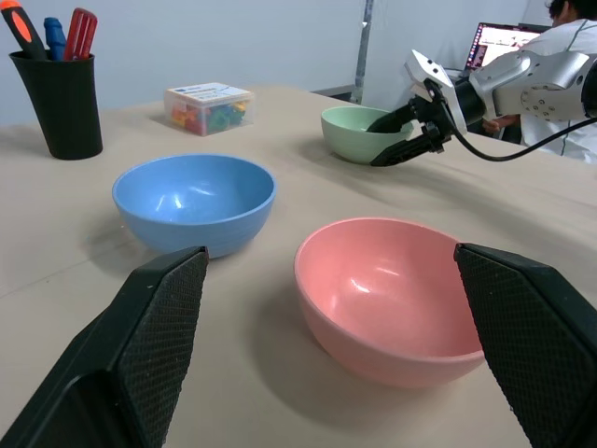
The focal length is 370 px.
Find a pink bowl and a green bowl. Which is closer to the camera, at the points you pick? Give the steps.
Pink bowl: at (384, 303), depth ≈ 27.5 cm
Green bowl: at (367, 147), depth ≈ 48.0 cm
Compare the depths: 27.5 < 48.0
Closer to the camera: pink bowl
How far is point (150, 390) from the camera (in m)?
0.065
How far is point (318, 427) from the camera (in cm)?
19.4
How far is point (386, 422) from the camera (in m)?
0.197
